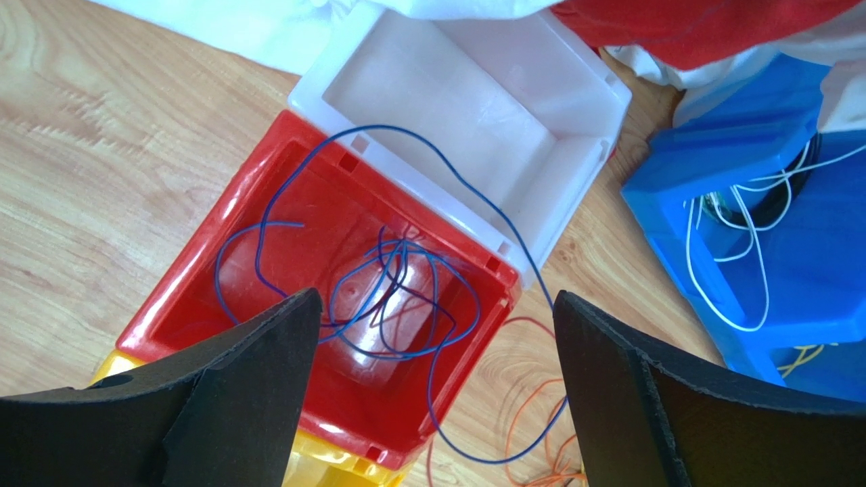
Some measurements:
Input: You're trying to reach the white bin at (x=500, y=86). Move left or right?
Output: right
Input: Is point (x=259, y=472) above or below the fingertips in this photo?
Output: below
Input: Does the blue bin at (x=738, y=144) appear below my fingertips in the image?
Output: no
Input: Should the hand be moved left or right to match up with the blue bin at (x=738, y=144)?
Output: right
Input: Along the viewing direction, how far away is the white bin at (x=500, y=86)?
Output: about 0.30 m
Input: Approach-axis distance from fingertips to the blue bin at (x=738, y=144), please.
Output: about 0.14 m
